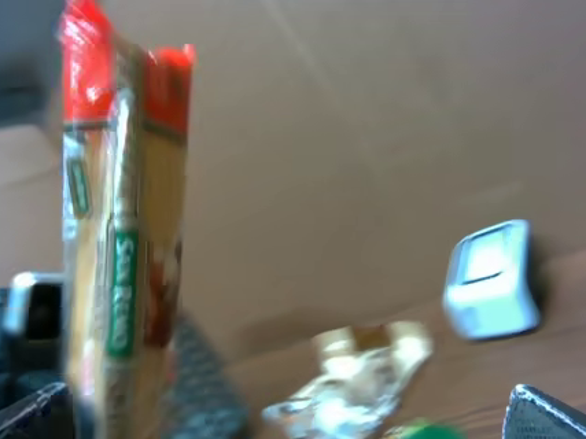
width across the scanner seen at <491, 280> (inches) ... 3.6
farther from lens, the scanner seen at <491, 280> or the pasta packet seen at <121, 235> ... scanner
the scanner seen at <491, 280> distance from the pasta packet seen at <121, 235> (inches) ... 16.6
